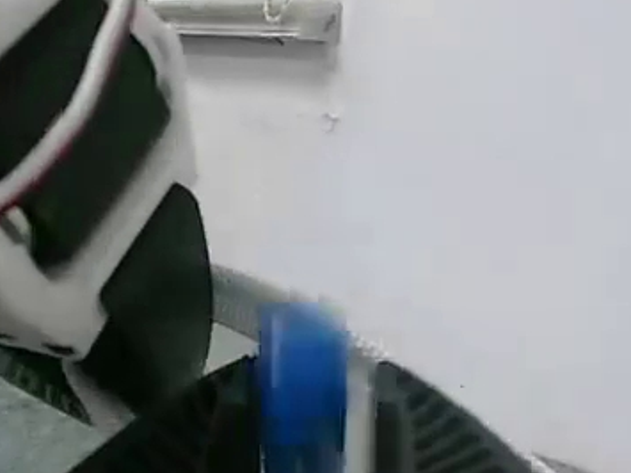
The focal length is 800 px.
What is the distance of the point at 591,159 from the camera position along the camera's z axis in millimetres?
428

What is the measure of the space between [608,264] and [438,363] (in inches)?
5.31

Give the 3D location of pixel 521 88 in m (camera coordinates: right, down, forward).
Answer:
(0.117, -0.085, 0.452)

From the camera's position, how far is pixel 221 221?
656 millimetres

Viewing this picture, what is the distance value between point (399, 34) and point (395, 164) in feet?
0.27

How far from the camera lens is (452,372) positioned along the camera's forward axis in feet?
1.67

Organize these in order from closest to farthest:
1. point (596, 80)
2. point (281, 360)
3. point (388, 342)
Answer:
point (281, 360) < point (596, 80) < point (388, 342)

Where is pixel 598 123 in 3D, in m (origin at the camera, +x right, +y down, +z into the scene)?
(0.150, -0.060, 0.422)

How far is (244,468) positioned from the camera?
0.384 ft

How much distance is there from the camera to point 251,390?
11.9cm

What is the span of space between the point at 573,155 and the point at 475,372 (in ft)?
0.49

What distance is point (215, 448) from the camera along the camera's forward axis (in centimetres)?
10.6

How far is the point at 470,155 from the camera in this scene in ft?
1.57

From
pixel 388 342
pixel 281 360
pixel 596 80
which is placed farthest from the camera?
pixel 388 342

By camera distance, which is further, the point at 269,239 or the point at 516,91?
the point at 269,239

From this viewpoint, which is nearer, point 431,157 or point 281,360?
point 281,360

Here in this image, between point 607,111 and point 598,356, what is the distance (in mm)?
134

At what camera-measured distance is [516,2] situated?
45.0 centimetres

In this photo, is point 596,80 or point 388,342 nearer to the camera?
point 596,80

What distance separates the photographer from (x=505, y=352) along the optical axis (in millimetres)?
480

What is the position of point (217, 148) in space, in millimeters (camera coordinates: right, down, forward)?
(-80, -72, 653)

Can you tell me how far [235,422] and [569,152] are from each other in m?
0.36

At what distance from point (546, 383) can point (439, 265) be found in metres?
0.10
